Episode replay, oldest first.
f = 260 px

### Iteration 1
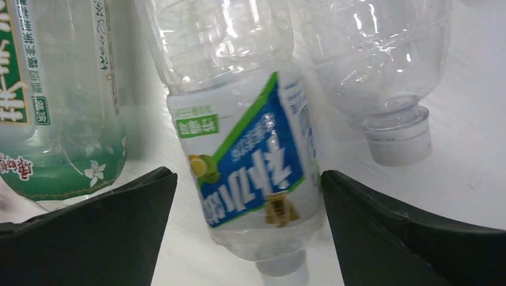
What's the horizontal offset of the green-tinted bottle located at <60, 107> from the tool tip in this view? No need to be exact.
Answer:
left by 0.09 m

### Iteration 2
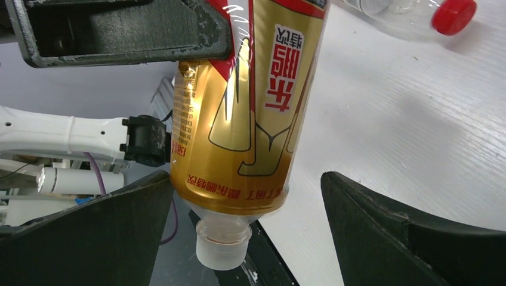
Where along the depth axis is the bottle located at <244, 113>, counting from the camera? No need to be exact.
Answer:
approx. 0.10 m
